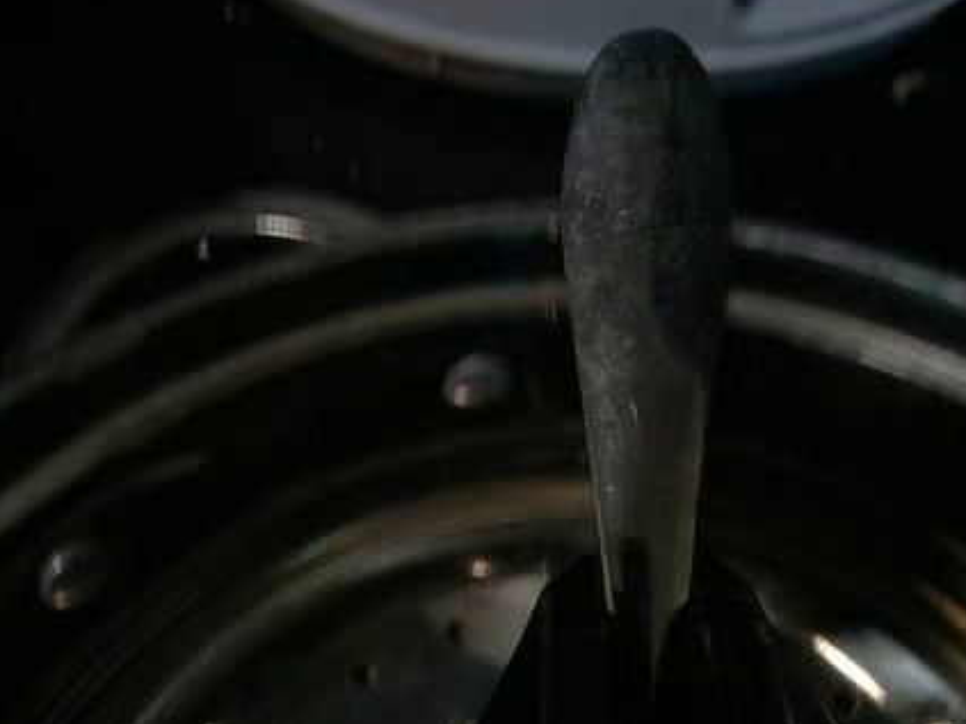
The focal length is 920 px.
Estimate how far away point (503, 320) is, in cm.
13.9
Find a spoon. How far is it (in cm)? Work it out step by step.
Position in the image: (642, 279)
Opposite edges: (635, 33), (668, 622)
Span in the image = √((668 - 635)² + (622 - 33)²) = 590 px
Physical span ≈ 6.9 cm
Distance = focal length × physical span / span in the image = 920 × 6.9 / 590 = 10.8 cm
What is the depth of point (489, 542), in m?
0.166
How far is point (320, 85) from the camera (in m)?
0.226
